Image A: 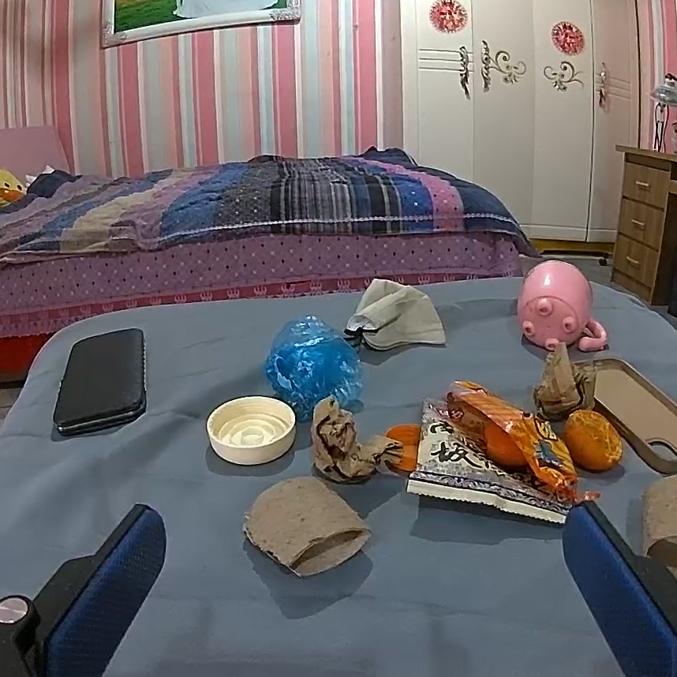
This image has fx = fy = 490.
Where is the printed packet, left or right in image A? Right.
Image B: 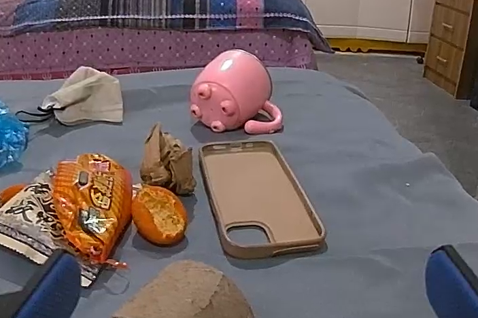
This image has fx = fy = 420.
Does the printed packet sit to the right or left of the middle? Left.
